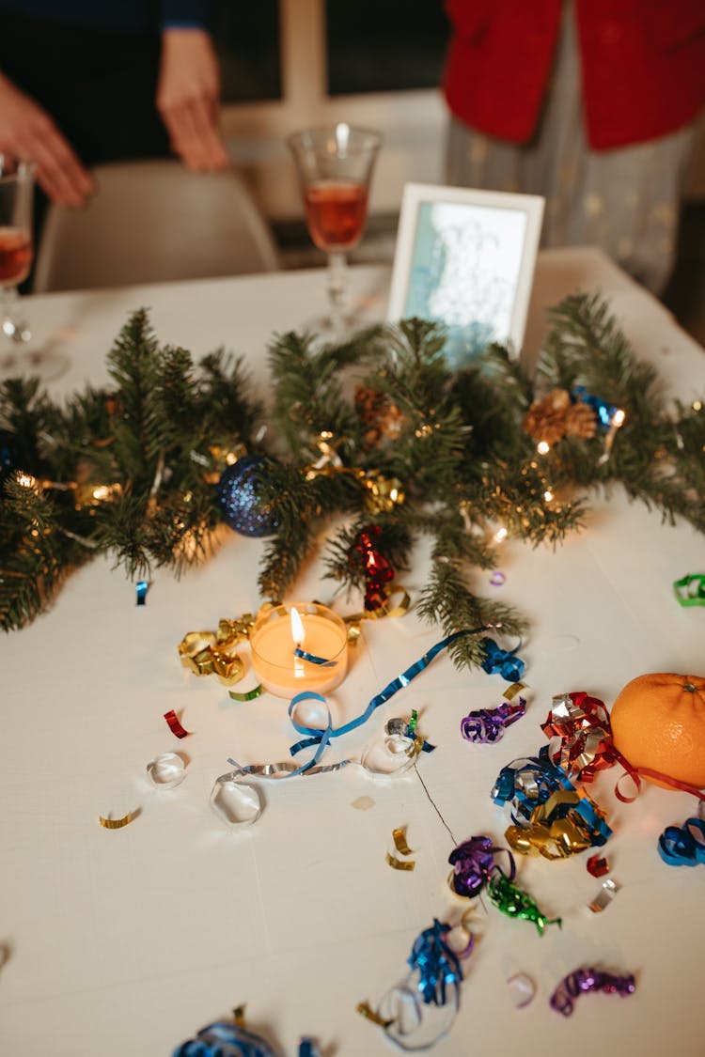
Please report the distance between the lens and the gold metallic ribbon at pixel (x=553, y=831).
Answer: 76.9 cm
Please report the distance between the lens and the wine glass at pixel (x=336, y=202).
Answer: 118.8 cm
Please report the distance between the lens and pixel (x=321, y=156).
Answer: 119.1 cm
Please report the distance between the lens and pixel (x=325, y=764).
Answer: 81.9 cm
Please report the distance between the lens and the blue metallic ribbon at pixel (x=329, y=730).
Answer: 82.7 cm
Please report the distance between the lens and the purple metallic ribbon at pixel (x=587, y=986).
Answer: 70.8 cm
